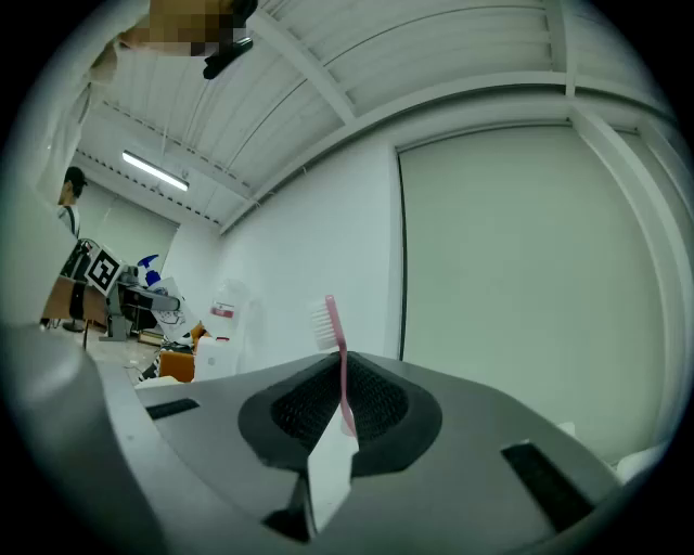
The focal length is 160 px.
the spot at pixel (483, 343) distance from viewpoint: 51.3 cm
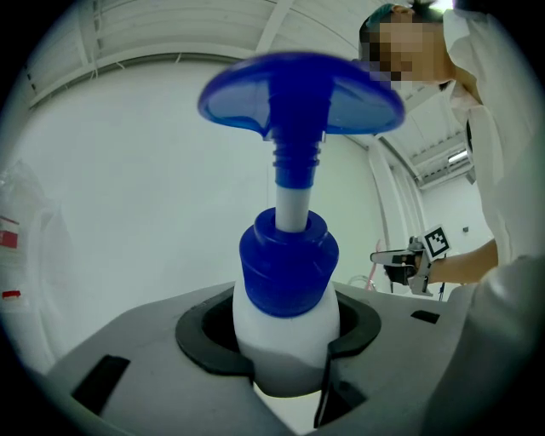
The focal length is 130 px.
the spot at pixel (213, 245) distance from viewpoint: 40.4 cm
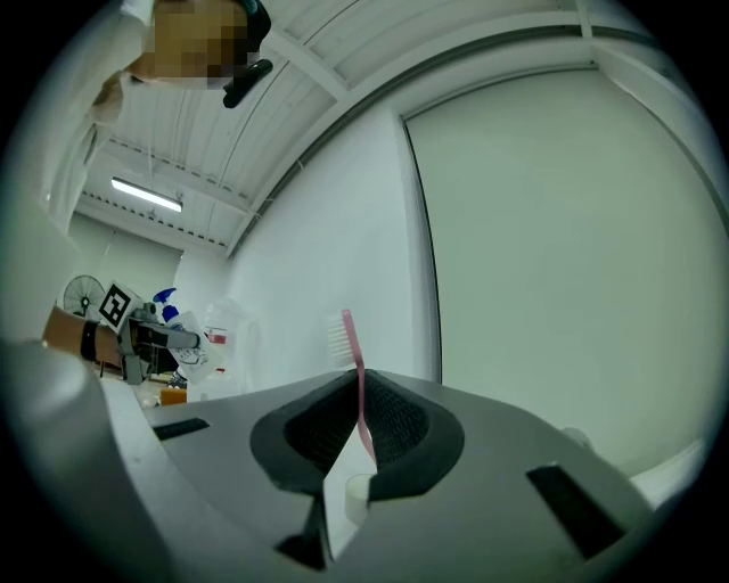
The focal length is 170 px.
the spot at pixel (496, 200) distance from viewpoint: 41.6 cm
